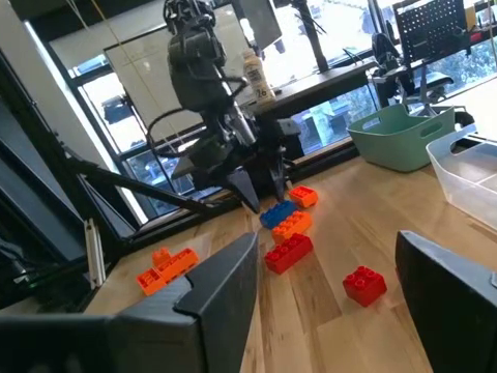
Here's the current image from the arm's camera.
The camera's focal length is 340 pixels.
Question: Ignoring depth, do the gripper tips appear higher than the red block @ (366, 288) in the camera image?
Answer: yes

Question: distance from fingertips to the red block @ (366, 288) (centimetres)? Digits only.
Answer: 25.0

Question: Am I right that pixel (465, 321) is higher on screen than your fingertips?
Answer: no

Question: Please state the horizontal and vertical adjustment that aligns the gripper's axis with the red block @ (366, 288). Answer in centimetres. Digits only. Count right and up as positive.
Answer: (5.6, -15.7)

